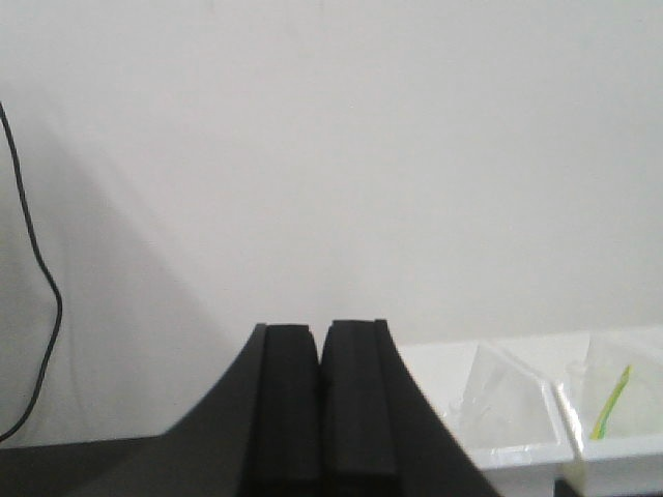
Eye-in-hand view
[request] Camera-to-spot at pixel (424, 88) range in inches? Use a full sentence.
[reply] Seen from the camera, the spot at pixel (424, 88) lies at a depth of 31.3 inches.
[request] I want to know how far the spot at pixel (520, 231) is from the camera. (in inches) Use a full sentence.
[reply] Relative to the camera, the spot at pixel (520, 231) sits at a depth of 31.8 inches.
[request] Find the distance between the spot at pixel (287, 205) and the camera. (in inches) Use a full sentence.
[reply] From the viewpoint of this photo, the spot at pixel (287, 205) is 31.1 inches away.
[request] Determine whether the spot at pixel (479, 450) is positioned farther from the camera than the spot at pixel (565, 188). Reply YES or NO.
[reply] NO.
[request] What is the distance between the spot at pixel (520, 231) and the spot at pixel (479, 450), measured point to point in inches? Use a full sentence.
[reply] In the real scene, the spot at pixel (520, 231) and the spot at pixel (479, 450) are separated by 15.2 inches, point to point.
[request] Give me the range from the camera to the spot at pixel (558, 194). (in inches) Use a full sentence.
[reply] The depth of the spot at pixel (558, 194) is 31.9 inches.
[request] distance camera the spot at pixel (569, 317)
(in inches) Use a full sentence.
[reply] The spot at pixel (569, 317) has a depth from the camera of 32.0 inches.
